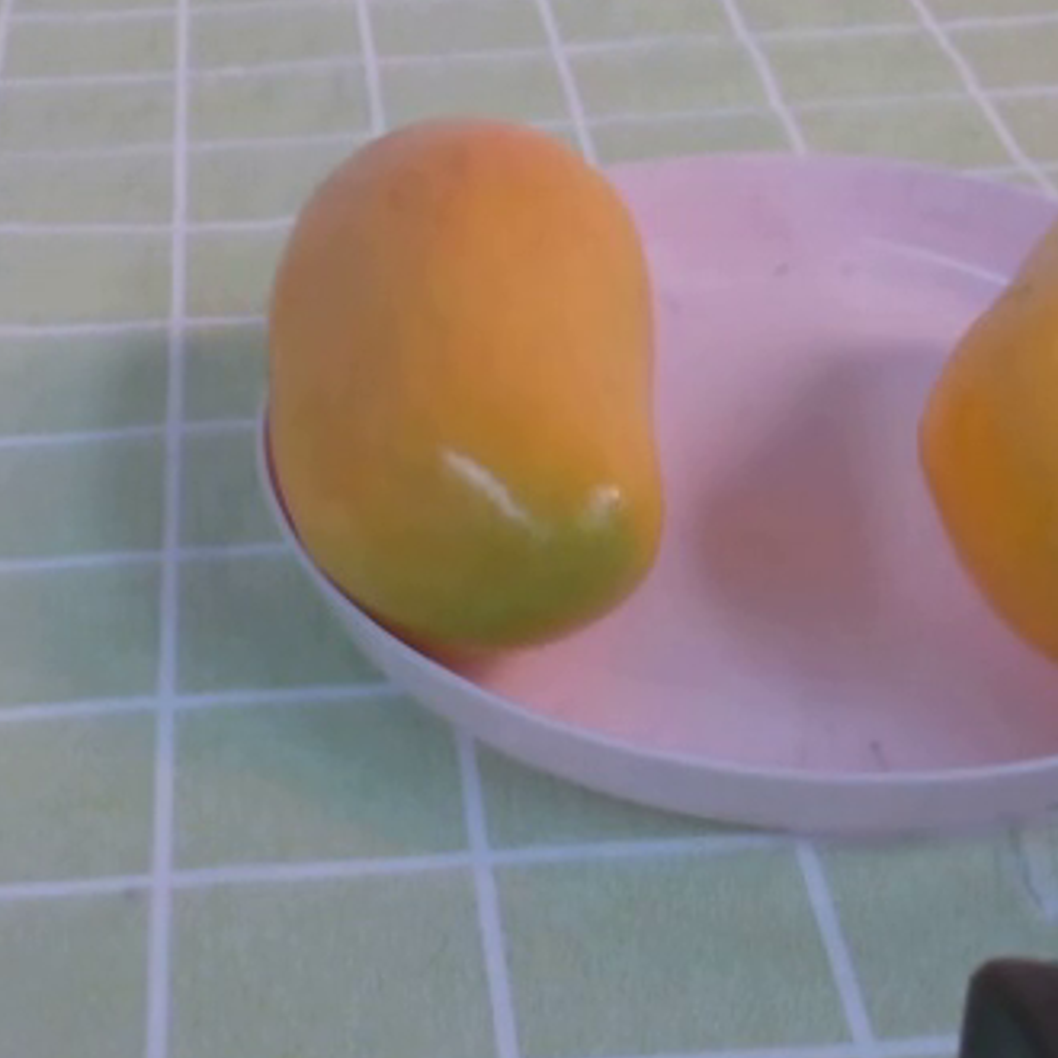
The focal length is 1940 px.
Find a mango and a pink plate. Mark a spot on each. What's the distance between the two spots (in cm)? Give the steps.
Mango: pixel (460, 341), depth ≈ 29.0 cm
Pink plate: pixel (809, 671), depth ≈ 31.8 cm
Difference in the image plane ≈ 7.6 cm
Depth difference = 31.8 - 29.0 = 2.8 cm
Total distance = √(difference in the image plane² + depth difference²) = √(7.6² + 2.8²) = 8.1 cm
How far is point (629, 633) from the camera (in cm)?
32.7
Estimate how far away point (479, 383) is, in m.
0.284
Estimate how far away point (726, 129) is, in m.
0.466
